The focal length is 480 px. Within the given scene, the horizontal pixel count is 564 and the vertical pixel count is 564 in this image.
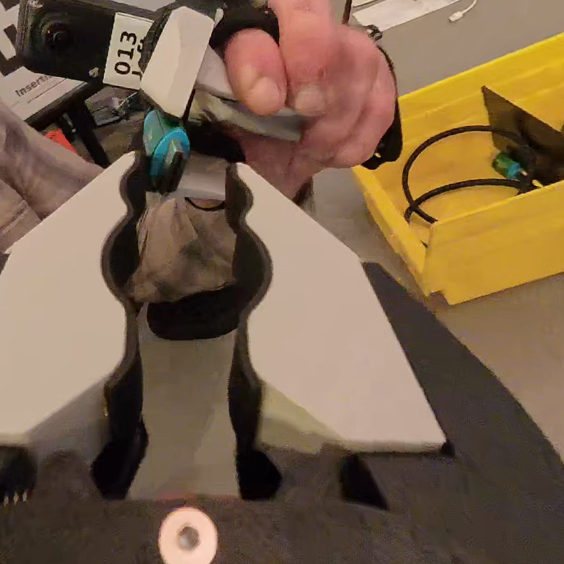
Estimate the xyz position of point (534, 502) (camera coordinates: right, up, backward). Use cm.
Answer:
(2.8, -2.5, -6.9)

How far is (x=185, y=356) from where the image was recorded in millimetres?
494

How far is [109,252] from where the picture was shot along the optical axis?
91 mm

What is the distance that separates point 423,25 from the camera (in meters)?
1.06

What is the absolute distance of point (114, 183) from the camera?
0.11 metres

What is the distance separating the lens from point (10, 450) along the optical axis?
6.0cm

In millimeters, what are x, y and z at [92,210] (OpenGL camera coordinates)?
(-42, 16, -99)

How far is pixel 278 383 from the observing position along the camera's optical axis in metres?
0.07

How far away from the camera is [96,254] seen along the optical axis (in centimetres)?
8.9

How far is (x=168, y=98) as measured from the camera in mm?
128

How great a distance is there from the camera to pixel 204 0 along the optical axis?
16.9 centimetres
